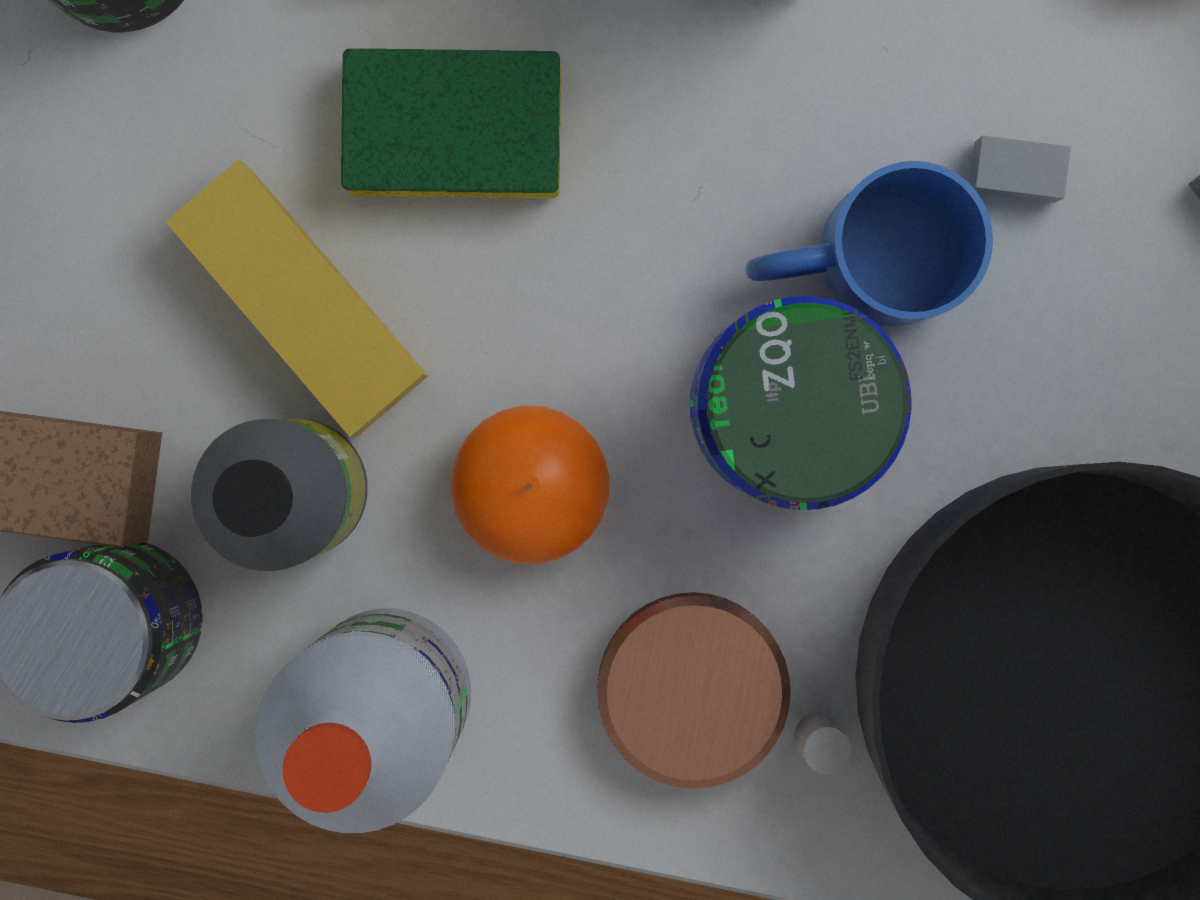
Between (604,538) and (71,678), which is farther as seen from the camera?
(604,538)

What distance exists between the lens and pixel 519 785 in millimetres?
1348

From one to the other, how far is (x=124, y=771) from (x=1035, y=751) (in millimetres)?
809

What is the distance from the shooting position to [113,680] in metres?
1.198

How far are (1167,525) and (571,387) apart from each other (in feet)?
0.901

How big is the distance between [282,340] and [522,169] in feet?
0.422

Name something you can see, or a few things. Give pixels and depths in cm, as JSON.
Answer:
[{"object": "block", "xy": [296, 298], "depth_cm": 130.4}, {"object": "jar", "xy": [96, 630], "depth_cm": 119.8}]

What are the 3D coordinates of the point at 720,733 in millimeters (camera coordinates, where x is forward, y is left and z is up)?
(1312, -53, -124)

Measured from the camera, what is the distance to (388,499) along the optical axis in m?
1.347

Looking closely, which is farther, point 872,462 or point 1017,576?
point 1017,576

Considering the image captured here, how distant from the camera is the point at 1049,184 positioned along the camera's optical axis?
1.317 meters

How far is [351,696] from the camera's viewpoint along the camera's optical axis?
1.118 metres

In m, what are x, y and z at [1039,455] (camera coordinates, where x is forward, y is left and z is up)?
(1.346, -0.198, -0.002)

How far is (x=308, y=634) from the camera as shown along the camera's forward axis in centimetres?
134.7

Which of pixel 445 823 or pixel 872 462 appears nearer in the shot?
pixel 872 462

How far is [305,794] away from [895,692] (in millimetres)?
379

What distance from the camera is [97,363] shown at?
1.346 meters

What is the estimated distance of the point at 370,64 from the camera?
130.6 centimetres
